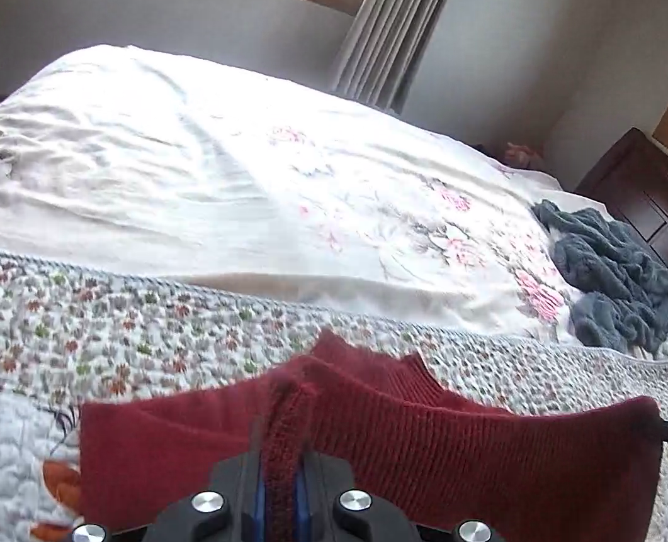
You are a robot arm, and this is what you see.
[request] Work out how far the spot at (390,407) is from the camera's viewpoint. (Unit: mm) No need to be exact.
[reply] About 155 mm from the camera.
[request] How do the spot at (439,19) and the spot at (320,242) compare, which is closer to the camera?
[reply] The spot at (320,242) is closer.
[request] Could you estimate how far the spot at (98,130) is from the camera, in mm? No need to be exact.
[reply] I'd estimate 543 mm.
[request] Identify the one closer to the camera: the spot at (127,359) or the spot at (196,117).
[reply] I'd say the spot at (127,359).
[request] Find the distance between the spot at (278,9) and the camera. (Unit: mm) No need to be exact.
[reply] It's 1343 mm away.
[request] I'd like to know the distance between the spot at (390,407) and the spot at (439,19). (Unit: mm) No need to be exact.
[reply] I get 1697 mm.
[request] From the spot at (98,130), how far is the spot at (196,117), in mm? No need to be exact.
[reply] roughly 203 mm
